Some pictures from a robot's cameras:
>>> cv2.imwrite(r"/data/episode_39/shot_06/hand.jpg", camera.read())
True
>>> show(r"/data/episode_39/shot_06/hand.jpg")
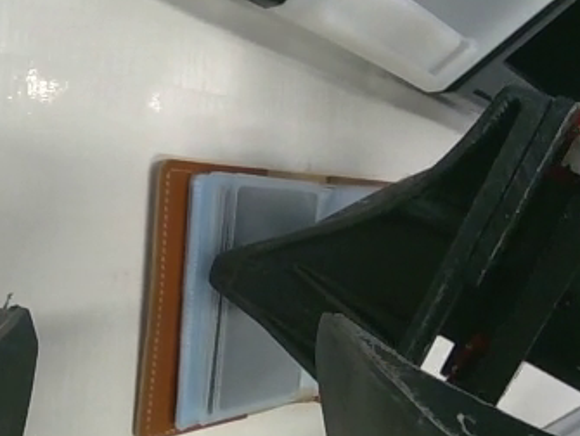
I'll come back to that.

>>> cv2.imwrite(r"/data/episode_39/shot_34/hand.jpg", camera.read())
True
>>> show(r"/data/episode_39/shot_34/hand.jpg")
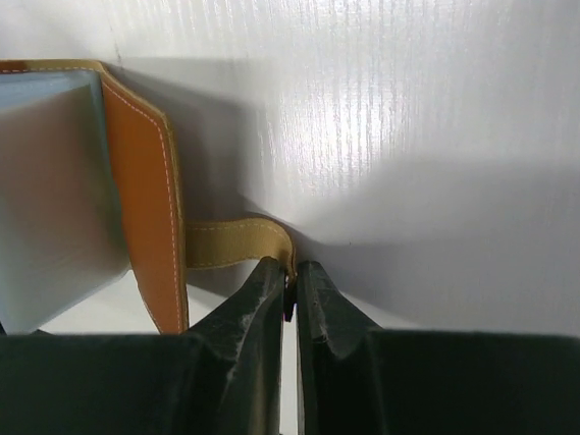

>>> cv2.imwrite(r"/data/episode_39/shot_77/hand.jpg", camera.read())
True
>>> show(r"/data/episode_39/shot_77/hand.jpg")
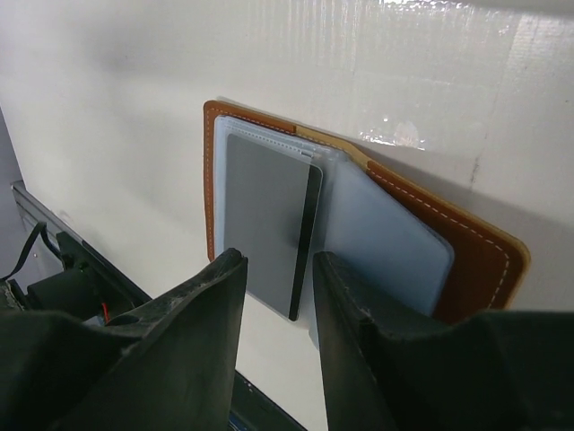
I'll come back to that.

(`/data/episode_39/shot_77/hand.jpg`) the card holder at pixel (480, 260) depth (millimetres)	111
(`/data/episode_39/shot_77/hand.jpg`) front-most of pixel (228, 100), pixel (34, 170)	pixel (228, 100)
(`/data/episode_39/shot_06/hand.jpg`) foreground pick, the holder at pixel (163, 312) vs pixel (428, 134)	holder at pixel (163, 312)
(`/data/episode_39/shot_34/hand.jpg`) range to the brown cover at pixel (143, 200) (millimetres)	144
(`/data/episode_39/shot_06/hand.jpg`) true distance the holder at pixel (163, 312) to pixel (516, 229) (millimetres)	120
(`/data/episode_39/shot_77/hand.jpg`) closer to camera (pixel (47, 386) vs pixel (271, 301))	pixel (47, 386)
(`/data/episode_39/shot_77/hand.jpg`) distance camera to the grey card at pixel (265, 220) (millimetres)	171
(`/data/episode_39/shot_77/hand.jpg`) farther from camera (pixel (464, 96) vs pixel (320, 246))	pixel (320, 246)
